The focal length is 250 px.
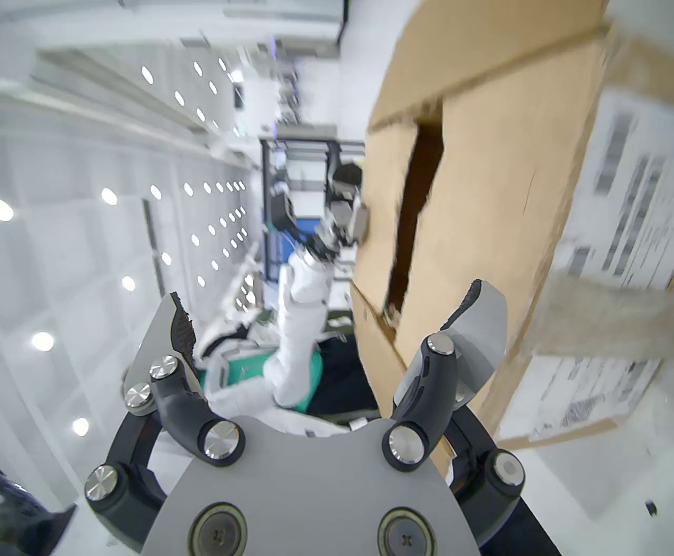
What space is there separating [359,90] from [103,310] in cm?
455.7

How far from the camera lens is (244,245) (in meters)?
6.917

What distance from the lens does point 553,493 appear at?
23.2cm

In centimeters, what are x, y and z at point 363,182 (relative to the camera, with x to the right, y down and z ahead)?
(5.8, -13.8, 39.5)

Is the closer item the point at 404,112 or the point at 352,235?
the point at 404,112

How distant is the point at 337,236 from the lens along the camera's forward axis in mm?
412

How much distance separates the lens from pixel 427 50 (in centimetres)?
20.7

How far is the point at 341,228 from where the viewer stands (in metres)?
0.405

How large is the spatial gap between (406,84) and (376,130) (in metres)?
0.086

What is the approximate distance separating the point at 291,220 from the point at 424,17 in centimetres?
28.2

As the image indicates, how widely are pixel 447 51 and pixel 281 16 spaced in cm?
476.1

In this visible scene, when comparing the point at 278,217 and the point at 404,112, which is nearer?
the point at 404,112

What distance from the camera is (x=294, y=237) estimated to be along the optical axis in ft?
1.413

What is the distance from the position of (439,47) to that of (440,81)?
0.034 meters

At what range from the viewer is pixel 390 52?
2094 millimetres

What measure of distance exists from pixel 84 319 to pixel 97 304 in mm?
278

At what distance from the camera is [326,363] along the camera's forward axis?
960mm

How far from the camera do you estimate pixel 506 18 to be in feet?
0.399

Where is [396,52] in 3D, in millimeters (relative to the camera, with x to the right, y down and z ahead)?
(81, -250, 273)

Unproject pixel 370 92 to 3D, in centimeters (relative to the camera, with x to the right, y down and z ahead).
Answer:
(48.4, -192.4, 264.2)
